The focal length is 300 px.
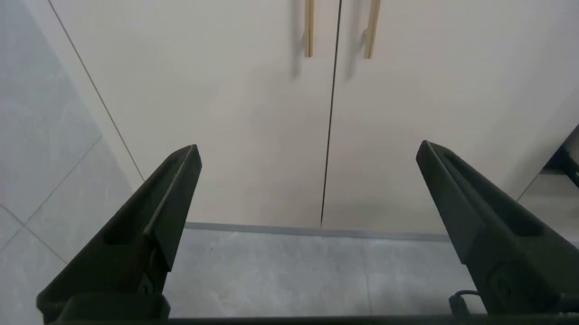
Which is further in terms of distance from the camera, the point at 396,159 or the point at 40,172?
the point at 396,159

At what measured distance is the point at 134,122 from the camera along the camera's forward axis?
508mm

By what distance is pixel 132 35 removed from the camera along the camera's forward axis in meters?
0.40

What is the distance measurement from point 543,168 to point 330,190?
384 mm

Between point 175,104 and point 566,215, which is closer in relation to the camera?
point 175,104

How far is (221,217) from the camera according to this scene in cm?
68.8

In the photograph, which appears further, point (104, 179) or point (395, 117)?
point (104, 179)

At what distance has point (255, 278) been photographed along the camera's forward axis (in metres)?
0.73

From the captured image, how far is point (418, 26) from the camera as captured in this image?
1.227 ft

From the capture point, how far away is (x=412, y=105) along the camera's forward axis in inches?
17.87

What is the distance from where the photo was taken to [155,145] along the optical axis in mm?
544

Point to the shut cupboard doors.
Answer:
[226, 108]

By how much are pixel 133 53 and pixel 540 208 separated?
805 mm

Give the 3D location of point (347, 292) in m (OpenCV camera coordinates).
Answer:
(0.142, 0.307, 0.703)

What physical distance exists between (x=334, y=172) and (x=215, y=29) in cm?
32.2

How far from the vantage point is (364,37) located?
38.7 cm

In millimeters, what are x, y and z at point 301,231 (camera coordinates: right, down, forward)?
(36, 183, 811)

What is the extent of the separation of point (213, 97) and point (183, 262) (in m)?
0.49
